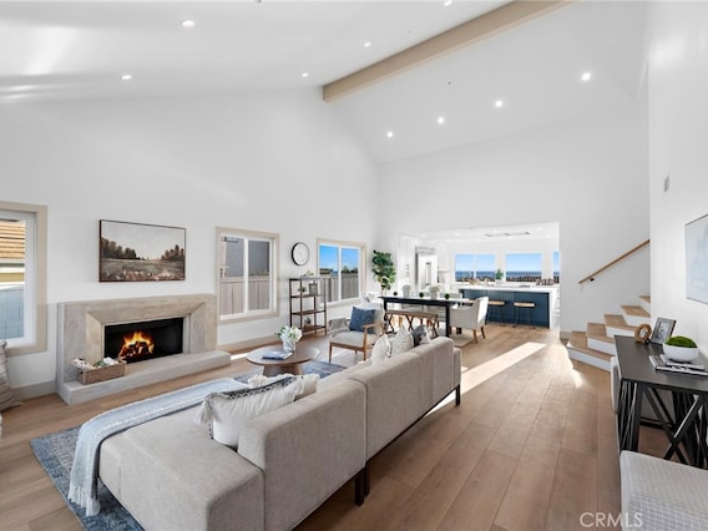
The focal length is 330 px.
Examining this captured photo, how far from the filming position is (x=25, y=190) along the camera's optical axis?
3483 mm

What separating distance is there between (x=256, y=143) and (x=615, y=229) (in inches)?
260

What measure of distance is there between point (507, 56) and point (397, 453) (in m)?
6.25

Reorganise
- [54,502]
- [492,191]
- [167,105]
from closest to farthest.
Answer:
[54,502] → [167,105] → [492,191]

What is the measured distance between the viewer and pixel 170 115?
183 inches

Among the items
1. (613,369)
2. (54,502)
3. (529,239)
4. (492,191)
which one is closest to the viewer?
(54,502)

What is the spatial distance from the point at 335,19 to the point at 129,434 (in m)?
4.51

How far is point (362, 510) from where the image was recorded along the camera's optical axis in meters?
1.95

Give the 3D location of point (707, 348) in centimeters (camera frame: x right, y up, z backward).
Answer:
(231, -54, -218)

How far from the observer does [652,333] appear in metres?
2.91

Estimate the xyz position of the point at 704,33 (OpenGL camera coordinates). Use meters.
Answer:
(2.23, 1.48, -2.12)

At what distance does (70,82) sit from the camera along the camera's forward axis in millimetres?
3335

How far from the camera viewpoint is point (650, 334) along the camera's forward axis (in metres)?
2.89

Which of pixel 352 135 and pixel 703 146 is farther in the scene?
pixel 352 135

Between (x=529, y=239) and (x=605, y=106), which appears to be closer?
(x=605, y=106)

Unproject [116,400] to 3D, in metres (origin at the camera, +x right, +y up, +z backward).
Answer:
(-2.51, -1.43, -3.49)

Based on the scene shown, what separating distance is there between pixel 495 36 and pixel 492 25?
0.37 meters

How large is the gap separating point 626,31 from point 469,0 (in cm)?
243

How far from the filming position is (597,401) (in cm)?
347

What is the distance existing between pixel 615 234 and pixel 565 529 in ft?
19.1

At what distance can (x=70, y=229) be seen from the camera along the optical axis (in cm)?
380

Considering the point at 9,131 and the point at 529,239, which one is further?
the point at 529,239

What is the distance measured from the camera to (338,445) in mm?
1827
